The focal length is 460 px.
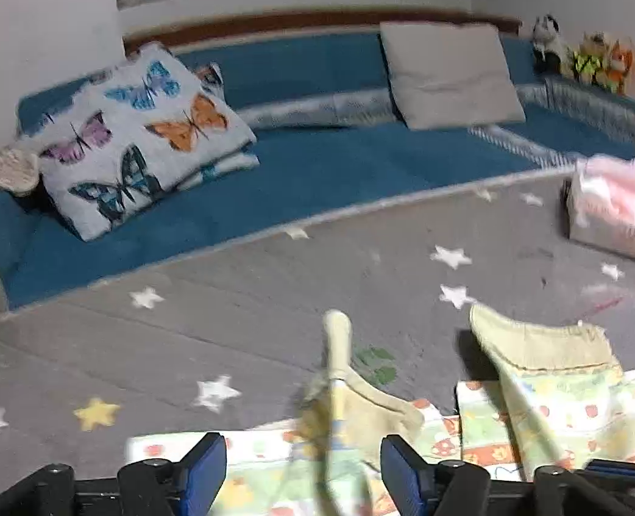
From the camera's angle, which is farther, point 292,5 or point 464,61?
point 292,5

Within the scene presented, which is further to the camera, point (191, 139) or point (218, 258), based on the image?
point (191, 139)

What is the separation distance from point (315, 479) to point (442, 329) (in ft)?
0.421

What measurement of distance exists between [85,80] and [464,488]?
170.1 cm

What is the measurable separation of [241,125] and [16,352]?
1.214 meters

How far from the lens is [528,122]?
1822 millimetres

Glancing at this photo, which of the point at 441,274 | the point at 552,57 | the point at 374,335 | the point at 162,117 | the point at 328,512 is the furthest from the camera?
the point at 552,57

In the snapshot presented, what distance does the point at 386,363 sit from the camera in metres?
0.251

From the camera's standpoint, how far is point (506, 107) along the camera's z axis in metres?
1.809

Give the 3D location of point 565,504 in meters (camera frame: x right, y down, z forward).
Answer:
(0.054, 0.050, 0.075)

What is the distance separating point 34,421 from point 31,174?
3.805ft

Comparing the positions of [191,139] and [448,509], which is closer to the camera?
[448,509]

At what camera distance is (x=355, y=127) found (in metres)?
1.723

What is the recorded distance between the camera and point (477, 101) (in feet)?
5.748

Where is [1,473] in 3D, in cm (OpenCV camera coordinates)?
(-17.8, 11.2, 18.6)

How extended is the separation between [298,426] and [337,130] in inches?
62.26

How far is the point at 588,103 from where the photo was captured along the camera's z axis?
5.796 feet

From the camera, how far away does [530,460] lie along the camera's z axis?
0.610 ft

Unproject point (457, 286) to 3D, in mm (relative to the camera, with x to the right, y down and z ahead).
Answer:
(99, 18, 309)

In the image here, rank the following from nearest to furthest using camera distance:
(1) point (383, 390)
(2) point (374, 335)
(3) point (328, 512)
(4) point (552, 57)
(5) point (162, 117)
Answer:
(3) point (328, 512)
(1) point (383, 390)
(2) point (374, 335)
(5) point (162, 117)
(4) point (552, 57)

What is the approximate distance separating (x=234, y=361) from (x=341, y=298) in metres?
0.085

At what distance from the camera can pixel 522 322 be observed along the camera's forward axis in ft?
0.902

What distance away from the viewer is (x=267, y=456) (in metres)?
0.201
